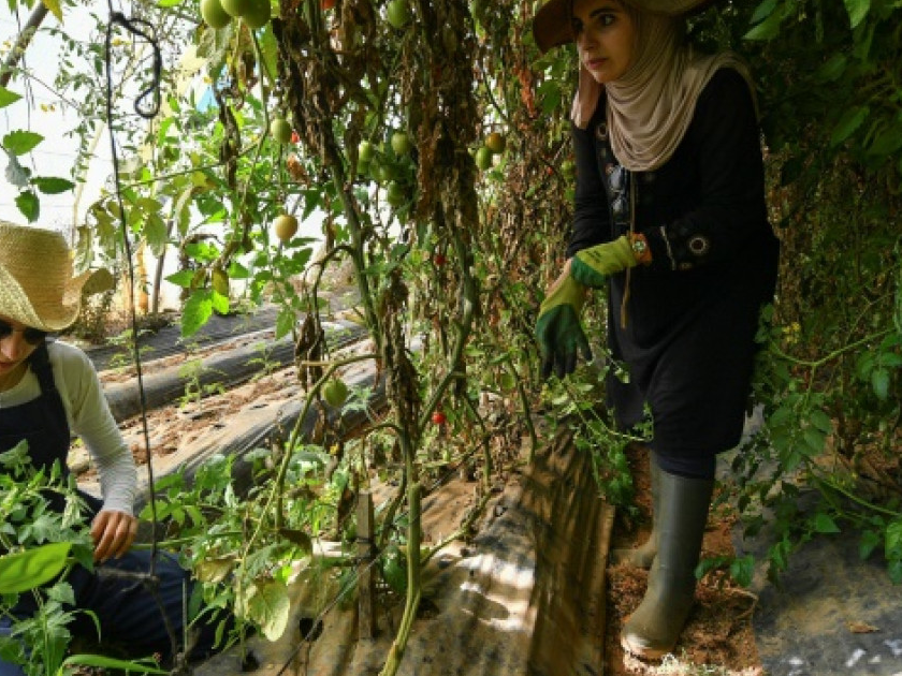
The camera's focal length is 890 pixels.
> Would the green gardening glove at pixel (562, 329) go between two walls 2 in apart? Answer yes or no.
no
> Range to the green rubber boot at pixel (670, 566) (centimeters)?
190.7 cm from the camera.
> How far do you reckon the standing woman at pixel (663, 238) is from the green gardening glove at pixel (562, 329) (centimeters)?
It's about 27.8 cm.
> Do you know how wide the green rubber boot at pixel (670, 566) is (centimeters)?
Approximately 9.3 cm.
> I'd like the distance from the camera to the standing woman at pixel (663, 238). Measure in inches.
The depth is 68.5 in.
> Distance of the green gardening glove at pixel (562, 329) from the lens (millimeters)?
Close to 1861 mm.
